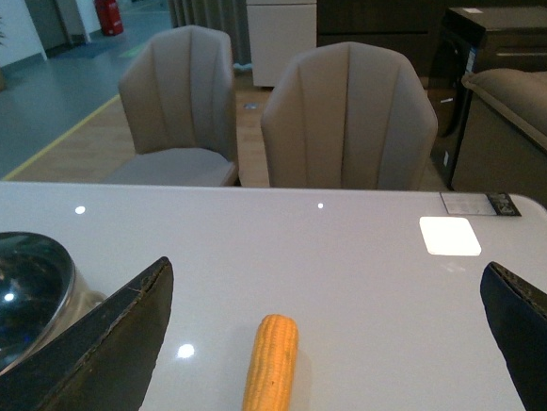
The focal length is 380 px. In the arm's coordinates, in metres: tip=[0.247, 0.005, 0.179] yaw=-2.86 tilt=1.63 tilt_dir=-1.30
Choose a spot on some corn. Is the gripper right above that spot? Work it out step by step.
Corn: pixel (269, 380)
Going straight down, the gripper lands: below the image
Error right in the image: about -0.042 m
Error up in the image: about 0.172 m
Image right, in the arm's axes = (cos(yaw), sin(yaw)) = (cos(-2.86), sin(-2.86)) = (-0.961, -0.278)
Image up, in the arm's axes = (-sin(yaw), cos(yaw)) = (0.278, -0.961)
Move = error right * image right + error up * image up = -0.042 * (-0.961, -0.278) + 0.172 * (0.278, -0.961) = (0.088, -0.154) m
Target = tip + move = (0.247, 0.005) + (0.088, -0.154) = (0.335, -0.149) m
Distance to move = sqrt(0.088^2 + (-0.154)^2) = 0.177 m
Lined up (within 0.02 m)? 0.177 >= 0.02, so no
